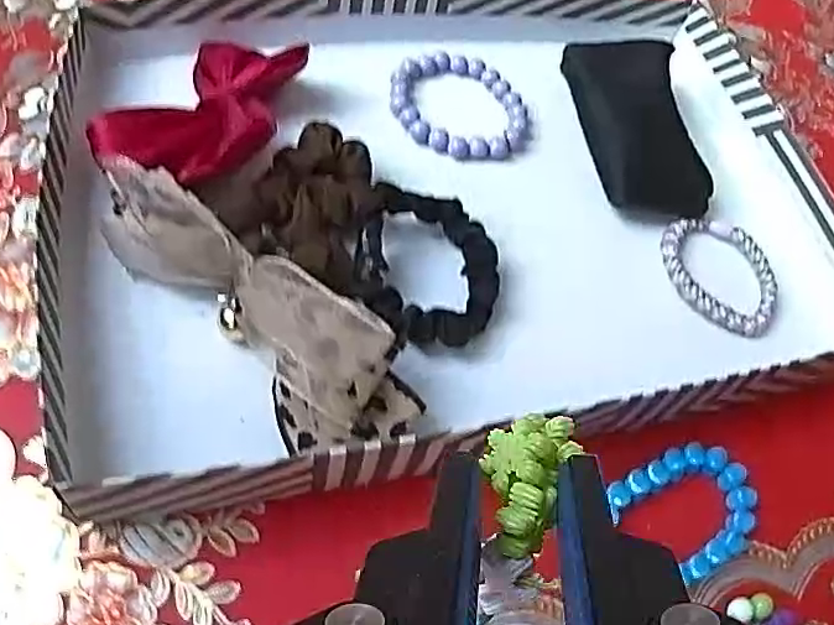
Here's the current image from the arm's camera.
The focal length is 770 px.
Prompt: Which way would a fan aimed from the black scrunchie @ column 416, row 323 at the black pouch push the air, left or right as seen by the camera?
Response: right

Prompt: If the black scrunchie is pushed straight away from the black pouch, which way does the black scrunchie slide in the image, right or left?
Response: left

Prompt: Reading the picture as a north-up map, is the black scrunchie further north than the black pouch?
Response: no

